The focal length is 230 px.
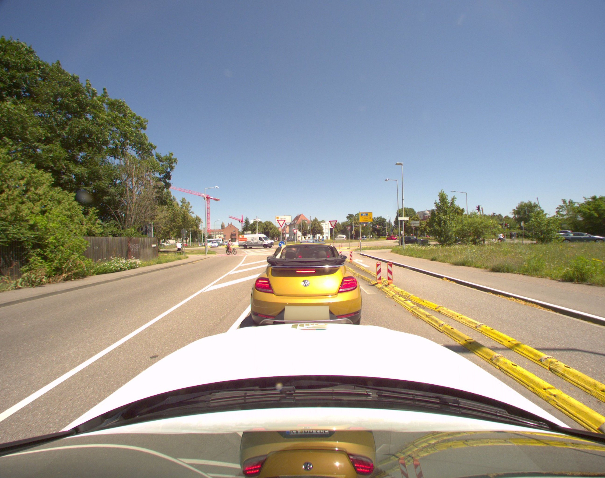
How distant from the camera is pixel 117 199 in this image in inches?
778

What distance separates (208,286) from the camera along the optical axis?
7.83m

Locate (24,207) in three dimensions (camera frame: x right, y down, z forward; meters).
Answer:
(-12.35, -1.32, 9.91)

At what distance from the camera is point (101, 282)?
382 inches

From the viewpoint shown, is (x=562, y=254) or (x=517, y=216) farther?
(x=517, y=216)

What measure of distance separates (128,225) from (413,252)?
69.7ft

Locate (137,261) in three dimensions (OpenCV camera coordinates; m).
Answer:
(-11.25, 1.60, 15.08)

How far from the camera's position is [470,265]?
33.3 ft

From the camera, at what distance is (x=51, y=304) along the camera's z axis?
6.38 m

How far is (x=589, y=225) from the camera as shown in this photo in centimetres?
4616

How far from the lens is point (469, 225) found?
23871mm

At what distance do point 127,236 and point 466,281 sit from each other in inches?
776

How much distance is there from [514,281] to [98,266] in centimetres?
1785

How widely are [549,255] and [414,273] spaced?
279 inches

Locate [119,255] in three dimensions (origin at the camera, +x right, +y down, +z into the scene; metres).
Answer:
(-11.87, 1.10, 14.33)

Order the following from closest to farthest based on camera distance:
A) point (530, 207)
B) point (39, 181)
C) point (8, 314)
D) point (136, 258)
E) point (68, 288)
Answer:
point (8, 314)
point (68, 288)
point (39, 181)
point (136, 258)
point (530, 207)

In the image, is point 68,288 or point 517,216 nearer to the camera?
point 68,288

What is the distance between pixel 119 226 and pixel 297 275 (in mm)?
19056

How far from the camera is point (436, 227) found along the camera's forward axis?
75.1ft

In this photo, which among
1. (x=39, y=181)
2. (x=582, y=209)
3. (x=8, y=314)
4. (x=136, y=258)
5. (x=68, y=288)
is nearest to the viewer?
(x=8, y=314)

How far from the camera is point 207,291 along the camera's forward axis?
23.1 feet

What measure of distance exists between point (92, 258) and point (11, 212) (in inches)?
137

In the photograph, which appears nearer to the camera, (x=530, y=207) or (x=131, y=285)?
(x=131, y=285)
